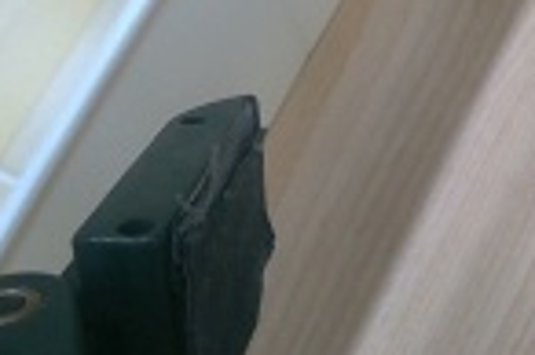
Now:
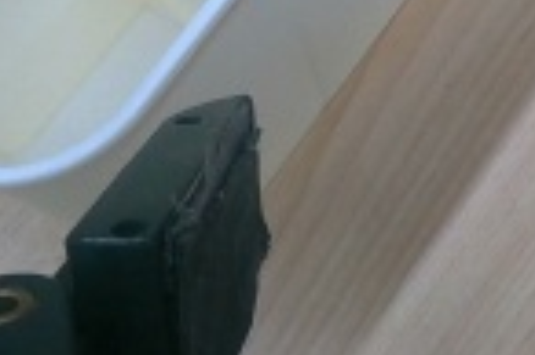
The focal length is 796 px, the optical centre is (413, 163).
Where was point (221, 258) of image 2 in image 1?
on the gripper
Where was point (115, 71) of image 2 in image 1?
out of view
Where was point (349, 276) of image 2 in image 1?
out of view
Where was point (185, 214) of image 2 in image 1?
on the gripper
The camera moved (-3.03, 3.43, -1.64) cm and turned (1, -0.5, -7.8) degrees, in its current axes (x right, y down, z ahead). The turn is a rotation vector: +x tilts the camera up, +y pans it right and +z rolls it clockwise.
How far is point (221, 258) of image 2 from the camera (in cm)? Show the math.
Same point in image 1: it moves with the camera, so can't triangulate
Depth by eye ≈ 8.7 cm
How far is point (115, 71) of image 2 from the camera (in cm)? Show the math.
Same point in image 1: out of view, so can't triangulate
Depth by eye ≈ 20.7 cm
